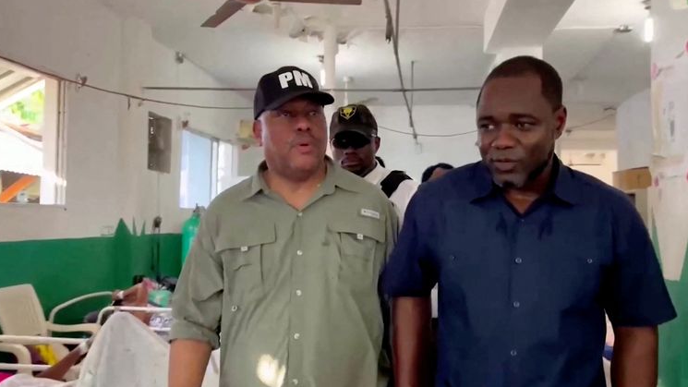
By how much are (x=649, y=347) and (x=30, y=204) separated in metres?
4.60

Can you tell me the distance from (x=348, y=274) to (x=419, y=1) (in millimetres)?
4536

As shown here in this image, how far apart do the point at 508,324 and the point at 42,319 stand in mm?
4252

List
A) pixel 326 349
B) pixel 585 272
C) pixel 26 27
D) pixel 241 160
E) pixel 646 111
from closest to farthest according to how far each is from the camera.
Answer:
pixel 585 272 → pixel 326 349 → pixel 26 27 → pixel 646 111 → pixel 241 160

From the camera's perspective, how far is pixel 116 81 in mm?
5985

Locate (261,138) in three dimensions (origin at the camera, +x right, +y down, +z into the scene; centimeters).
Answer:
(-21, -14, 159)

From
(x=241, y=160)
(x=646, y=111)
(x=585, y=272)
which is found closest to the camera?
(x=585, y=272)

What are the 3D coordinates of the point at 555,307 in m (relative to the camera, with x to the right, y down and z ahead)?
(0.41, 0.22, 1.19)

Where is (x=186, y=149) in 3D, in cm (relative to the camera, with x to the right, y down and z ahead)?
(-216, -60, 845)

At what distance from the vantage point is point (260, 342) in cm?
146

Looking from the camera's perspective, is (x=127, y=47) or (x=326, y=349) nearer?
(x=326, y=349)

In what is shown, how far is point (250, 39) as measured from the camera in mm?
6842

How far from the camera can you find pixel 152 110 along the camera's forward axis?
6.75 meters

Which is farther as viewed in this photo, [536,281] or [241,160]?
[241,160]

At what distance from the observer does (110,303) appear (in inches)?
220

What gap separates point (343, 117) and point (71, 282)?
3.78 m

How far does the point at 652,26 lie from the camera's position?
1600 mm

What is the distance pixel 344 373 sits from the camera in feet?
4.69

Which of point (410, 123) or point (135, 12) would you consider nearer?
point (135, 12)

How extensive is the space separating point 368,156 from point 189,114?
5.90 m

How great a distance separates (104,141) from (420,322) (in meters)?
5.10

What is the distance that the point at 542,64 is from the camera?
1.27 m

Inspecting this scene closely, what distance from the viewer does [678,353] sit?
139cm
